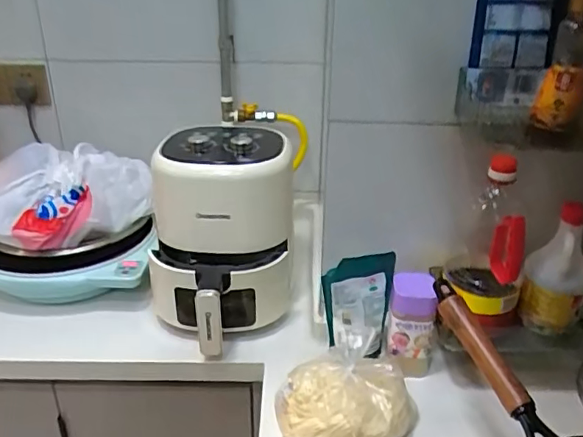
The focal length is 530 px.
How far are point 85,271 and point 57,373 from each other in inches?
6.52

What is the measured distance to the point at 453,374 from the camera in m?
0.830

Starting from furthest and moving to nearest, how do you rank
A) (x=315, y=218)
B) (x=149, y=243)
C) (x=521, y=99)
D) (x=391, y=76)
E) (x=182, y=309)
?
(x=315, y=218)
(x=149, y=243)
(x=182, y=309)
(x=391, y=76)
(x=521, y=99)

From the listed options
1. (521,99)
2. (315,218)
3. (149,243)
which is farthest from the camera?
(315,218)

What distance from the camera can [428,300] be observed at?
76.0cm

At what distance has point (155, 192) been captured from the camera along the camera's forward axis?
36.58 inches

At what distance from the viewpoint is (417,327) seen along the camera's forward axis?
775mm

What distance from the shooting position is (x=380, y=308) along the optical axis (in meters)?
0.792

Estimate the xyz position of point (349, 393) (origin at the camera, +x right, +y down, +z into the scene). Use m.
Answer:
(0.075, 0.228, 0.689)

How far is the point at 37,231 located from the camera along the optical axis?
0.864 m

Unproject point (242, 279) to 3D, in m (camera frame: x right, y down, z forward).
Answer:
(-0.077, 0.096, 0.825)

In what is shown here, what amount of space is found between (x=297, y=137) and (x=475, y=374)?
598mm

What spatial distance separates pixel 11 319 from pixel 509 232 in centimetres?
82.1

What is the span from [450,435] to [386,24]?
1.742ft

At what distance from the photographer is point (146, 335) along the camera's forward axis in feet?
2.916

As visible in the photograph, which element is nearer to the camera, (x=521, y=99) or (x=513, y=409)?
(x=513, y=409)

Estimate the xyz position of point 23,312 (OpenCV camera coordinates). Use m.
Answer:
(-0.467, 0.163, 0.921)

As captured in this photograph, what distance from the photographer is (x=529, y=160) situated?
63.8 cm

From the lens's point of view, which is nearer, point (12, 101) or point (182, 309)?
point (182, 309)

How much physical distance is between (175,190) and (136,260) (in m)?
0.151

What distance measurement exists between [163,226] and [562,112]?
2.369 ft

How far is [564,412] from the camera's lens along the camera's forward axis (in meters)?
0.766

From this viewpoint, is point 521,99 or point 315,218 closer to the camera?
point 521,99
